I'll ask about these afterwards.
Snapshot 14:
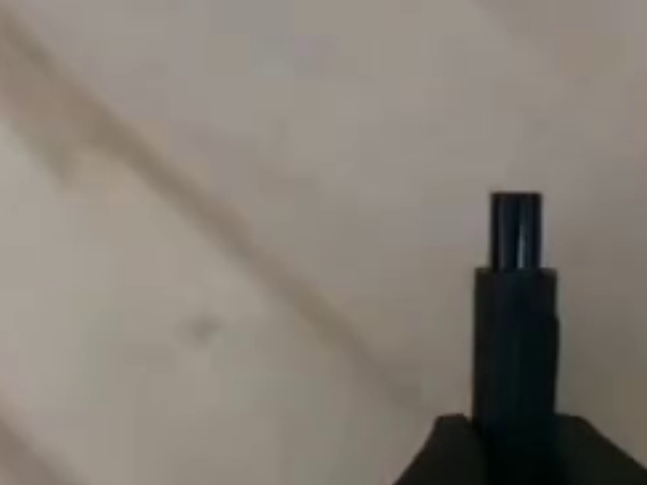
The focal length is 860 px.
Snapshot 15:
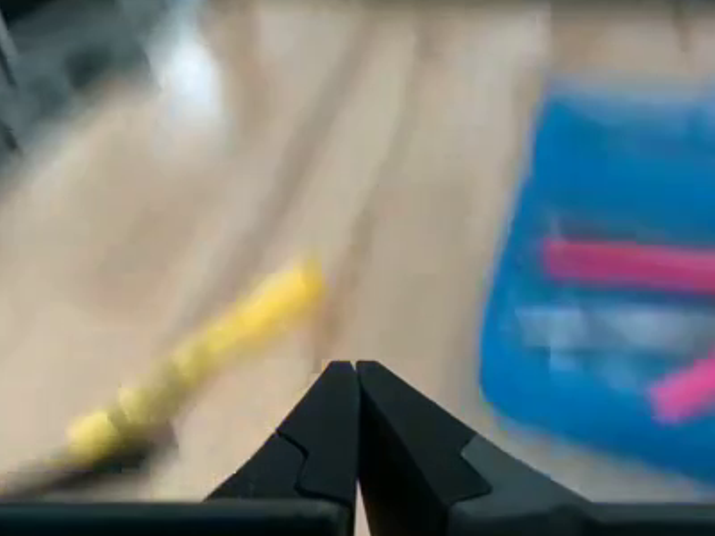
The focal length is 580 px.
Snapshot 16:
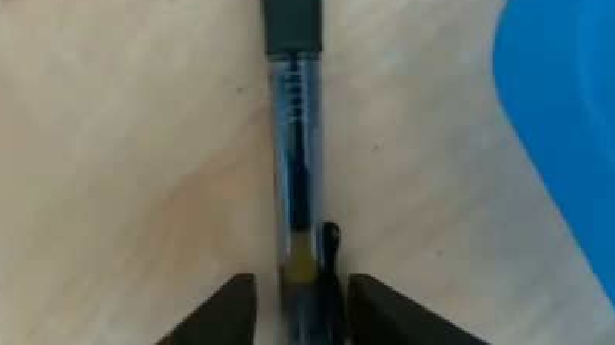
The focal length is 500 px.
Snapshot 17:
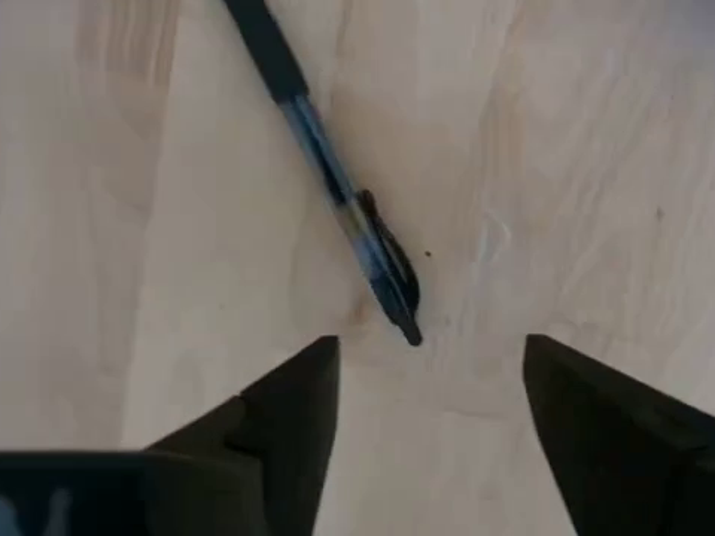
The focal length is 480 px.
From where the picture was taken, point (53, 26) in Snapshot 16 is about 7.5 cm away.
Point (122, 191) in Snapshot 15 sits 33.5 cm from the camera.
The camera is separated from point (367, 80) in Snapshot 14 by 11.4 cm.
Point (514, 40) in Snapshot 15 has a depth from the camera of 49.3 cm.
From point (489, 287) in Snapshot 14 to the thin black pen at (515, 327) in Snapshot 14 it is 0.5 cm.
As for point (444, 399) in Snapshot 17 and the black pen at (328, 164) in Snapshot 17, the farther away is point (444, 399) in Snapshot 17.
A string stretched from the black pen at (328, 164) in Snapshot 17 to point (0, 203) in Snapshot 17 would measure 9.8 cm.
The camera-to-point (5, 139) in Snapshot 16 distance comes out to 7.8 cm.
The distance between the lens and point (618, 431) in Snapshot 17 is 6.8 cm.
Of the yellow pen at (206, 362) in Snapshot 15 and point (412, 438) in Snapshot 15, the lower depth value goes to point (412, 438) in Snapshot 15.
